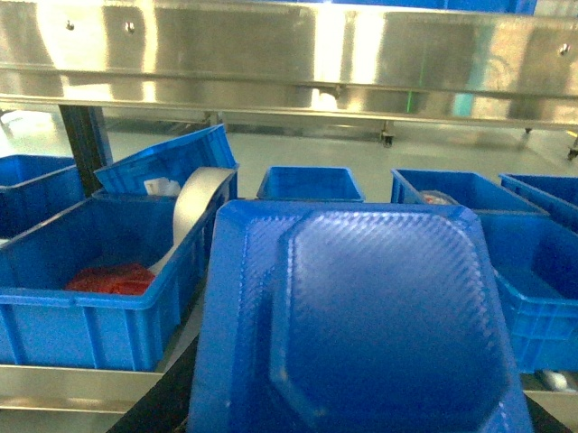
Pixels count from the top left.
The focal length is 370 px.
Which is farther from the spot the photo was taken from, point (56, 381) or point (170, 220)? point (170, 220)
Compare point (93, 125) with point (170, 356): which one is closer to the camera? point (170, 356)
Check whether point (280, 244) lies at a greater depth than point (114, 207). (Y/N) N
Guess how far point (114, 209) is from the lens. (Unit: centimeters) 99.8
how far between point (114, 209) and point (170, 356)
(Unit: centimeters) 52.2
Give me the direct distance from point (56, 381) to point (114, 207). (Unit: centimeters) 50.0
how far apart point (170, 220) and point (280, 244)
(Unit: centimeters) 100.0
